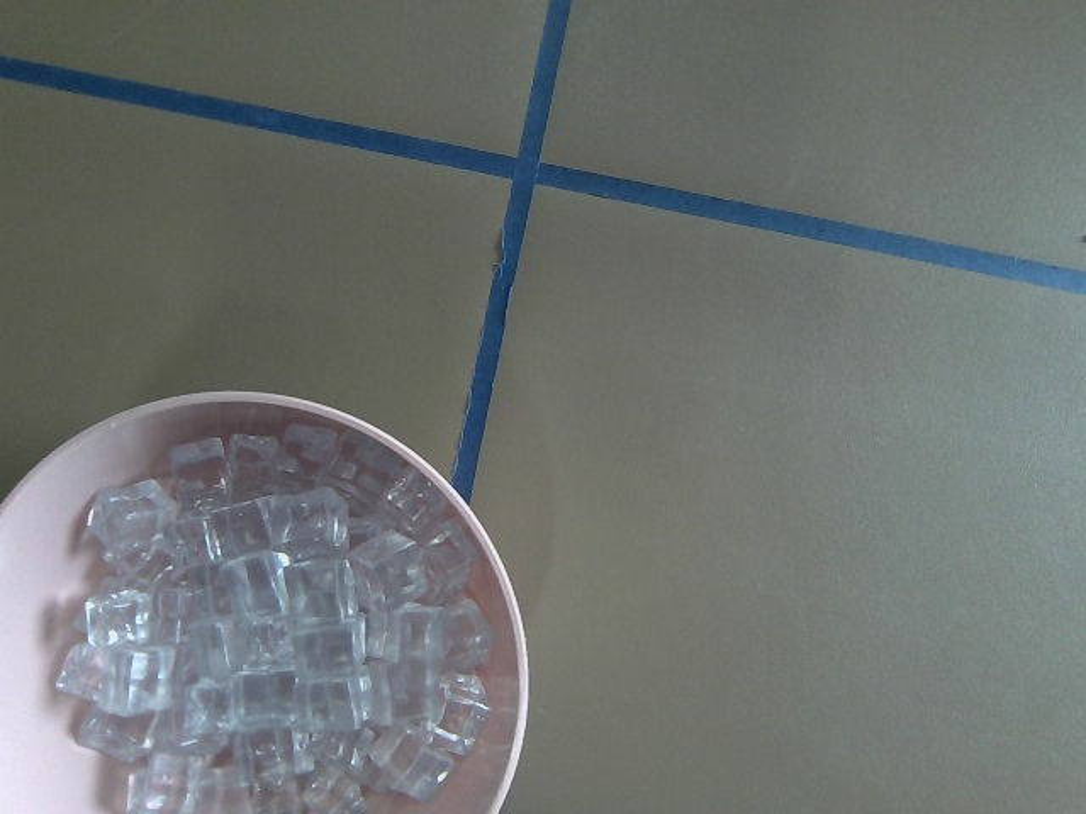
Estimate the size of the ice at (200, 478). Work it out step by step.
Actual span ≈ 2.8 cm
Opposite edges: (194, 442), (206, 510)
Apparent span = sqrt((206 - 194)^2 + (510 - 442)^2) = 69 px
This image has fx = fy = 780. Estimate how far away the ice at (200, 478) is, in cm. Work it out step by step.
Distance from the camera = focal length * actual span / apparent span = 780 * 2.8 / 69 = 31.7 cm
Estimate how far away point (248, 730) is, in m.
0.31
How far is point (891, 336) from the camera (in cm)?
36.6
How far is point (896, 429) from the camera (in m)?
0.37
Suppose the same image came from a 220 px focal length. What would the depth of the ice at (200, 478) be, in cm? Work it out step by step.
Distance from the camera = focal length * actual span / apparent span = 220 * 2.8 / 69 = 8.9 cm
